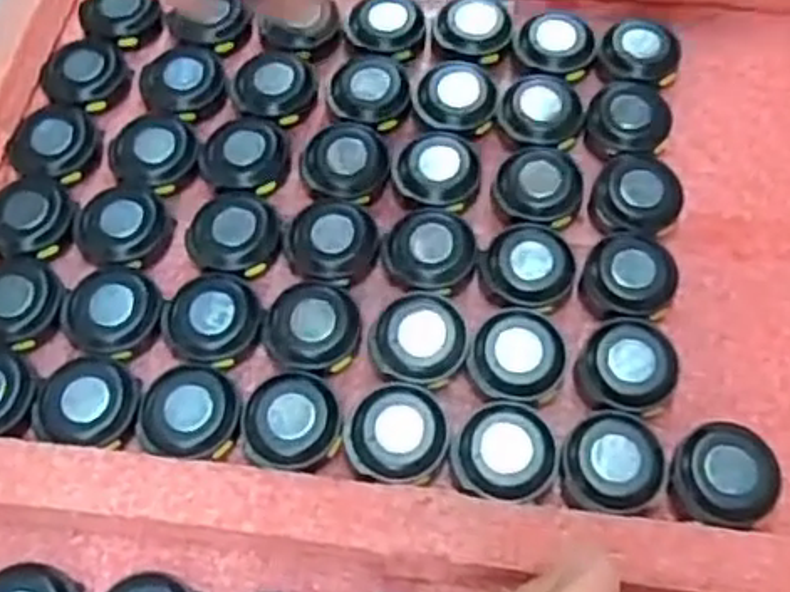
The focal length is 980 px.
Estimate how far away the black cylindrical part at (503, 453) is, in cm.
28.8
